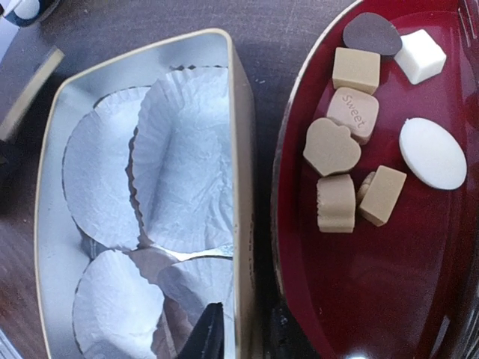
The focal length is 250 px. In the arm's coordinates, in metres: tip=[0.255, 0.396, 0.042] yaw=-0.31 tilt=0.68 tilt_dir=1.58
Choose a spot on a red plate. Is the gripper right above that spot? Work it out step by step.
Red plate: at (373, 292)
Where the gripper would land: (247, 313)
Offset right in the image ≈ 0.056 m
Offset up in the image ≈ 0.001 m
Image right, in the arm's axes = (cos(yaw), sin(yaw)) = (cos(-0.31), sin(-0.31)) = (0.952, -0.305)
Image up, in the arm's axes = (-sin(yaw), cos(yaw)) = (0.305, 0.952)
Move = offset right · image right + offset up · image up = 0.056 · (0.952, -0.305) + 0.001 · (0.305, 0.952) = (0.054, -0.016) m
Target = tip + move = (0.255, 0.396) + (0.054, -0.016) = (0.309, 0.380) m
Length of the move = √(0.054² + (-0.016)²) = 0.056 m
Lined up (within 0.02 m)? 0.056 ≥ 0.02, so no
